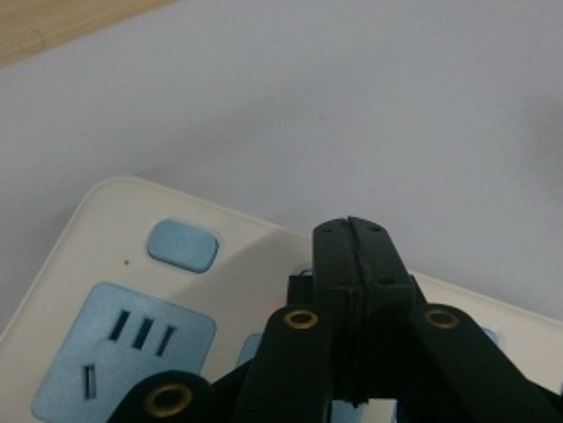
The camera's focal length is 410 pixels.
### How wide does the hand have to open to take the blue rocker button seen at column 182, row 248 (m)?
Close to 0.012 m.

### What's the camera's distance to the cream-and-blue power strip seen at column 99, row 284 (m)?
That's 0.107 m.

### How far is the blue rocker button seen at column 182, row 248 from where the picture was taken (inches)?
I'd estimate 4.5 in.

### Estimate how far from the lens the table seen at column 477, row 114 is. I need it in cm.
18.5 cm from the camera.

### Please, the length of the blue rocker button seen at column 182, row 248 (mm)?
19 mm.

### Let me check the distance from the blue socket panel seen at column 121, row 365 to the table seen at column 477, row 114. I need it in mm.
Estimated: 171 mm.

